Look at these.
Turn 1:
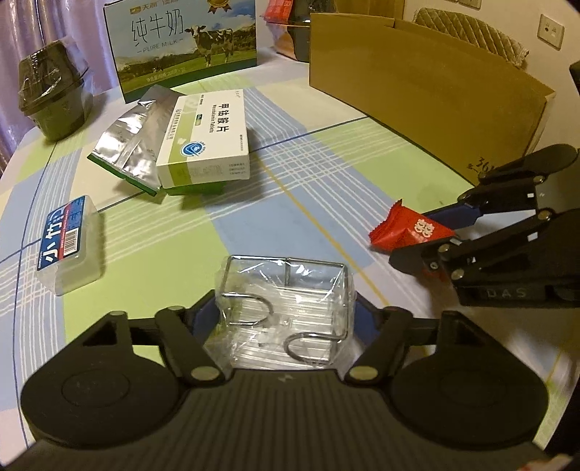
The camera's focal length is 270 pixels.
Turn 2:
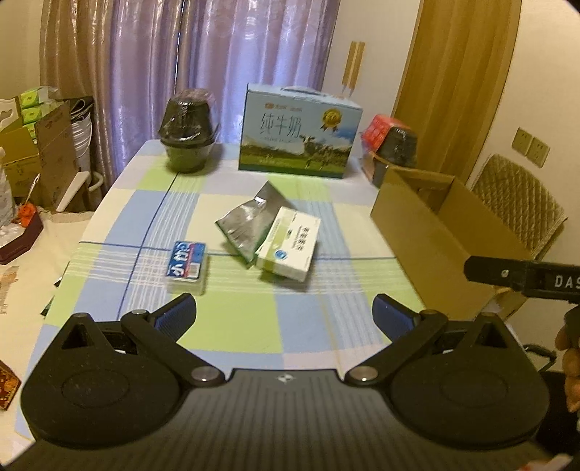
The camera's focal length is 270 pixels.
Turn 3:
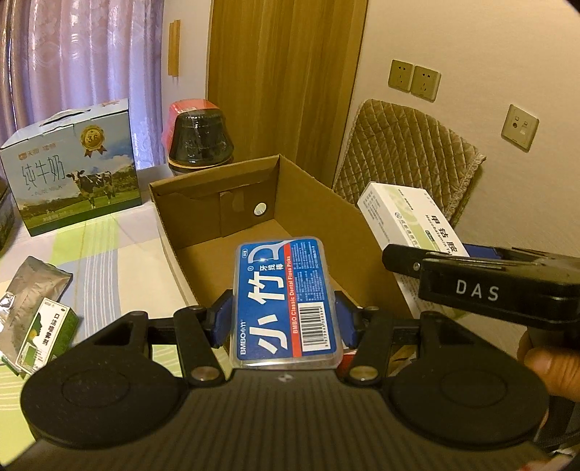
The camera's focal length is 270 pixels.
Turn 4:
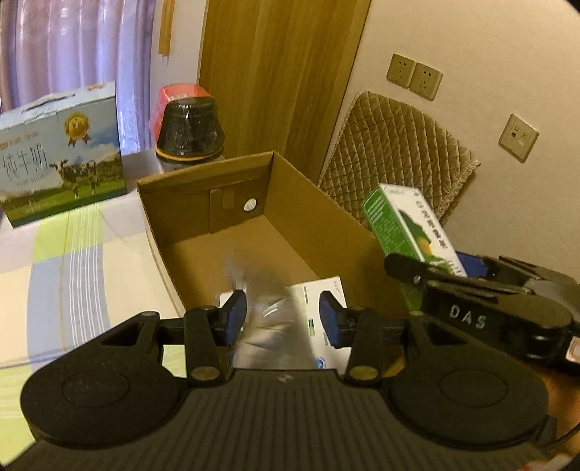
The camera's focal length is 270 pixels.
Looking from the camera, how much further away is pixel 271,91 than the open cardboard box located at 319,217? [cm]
~30.7 centimeters
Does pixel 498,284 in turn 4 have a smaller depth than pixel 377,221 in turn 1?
yep
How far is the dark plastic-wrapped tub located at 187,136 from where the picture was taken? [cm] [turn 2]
~52.2 centimeters
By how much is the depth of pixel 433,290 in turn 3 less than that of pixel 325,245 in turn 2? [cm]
38.1 centimeters
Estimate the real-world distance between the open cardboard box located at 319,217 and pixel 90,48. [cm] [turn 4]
~130.0 centimeters
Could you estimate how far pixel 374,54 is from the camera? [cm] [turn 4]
~67.4 centimeters
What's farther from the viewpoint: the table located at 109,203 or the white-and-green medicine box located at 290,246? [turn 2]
the table
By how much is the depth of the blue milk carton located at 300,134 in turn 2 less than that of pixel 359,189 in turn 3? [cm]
23.3 centimeters
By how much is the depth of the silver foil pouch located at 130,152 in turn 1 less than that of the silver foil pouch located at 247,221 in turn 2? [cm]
21.0 centimeters
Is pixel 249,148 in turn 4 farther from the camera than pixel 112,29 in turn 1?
yep
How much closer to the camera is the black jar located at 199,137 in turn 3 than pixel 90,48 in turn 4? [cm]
33.2 centimeters
